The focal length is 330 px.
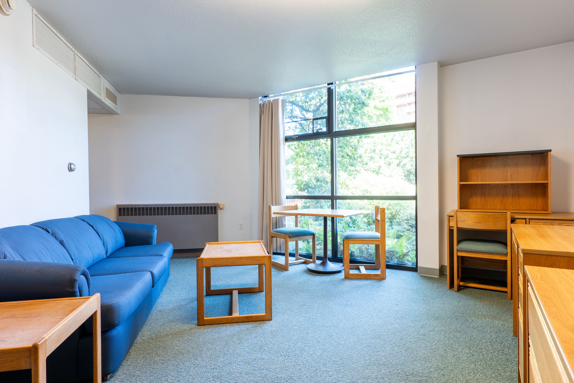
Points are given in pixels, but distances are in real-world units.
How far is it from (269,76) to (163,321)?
295cm

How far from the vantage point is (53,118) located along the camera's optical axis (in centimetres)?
280

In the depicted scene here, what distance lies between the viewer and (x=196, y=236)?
4.79 metres

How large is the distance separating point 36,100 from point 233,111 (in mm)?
2756

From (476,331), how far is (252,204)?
3.43m

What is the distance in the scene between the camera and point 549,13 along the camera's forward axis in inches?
102

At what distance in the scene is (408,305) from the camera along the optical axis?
2.70 m

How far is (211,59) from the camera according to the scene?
3486 mm

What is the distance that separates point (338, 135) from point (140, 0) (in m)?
2.71

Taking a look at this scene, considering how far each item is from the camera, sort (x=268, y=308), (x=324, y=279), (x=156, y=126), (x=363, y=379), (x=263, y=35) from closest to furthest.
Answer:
1. (x=363, y=379)
2. (x=268, y=308)
3. (x=263, y=35)
4. (x=324, y=279)
5. (x=156, y=126)

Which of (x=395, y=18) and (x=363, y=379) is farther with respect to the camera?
(x=395, y=18)

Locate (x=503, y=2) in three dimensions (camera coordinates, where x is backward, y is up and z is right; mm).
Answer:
(-2436, 1410, 1617)

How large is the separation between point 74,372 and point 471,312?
2.66 m

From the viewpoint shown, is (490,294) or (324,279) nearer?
(490,294)

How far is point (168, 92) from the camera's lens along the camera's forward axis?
15.3 feet

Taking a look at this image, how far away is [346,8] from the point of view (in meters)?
2.51

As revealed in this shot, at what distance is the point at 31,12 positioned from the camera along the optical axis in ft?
8.18

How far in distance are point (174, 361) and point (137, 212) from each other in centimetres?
327

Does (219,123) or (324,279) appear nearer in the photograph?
(324,279)

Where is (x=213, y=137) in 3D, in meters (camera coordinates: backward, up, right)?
(-4.96, 0.81, -1.12)

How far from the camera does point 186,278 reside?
3.61 metres

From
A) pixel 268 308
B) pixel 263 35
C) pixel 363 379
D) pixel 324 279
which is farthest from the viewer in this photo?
pixel 324 279

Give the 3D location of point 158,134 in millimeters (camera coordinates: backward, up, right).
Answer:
(-4820, 838, -1902)
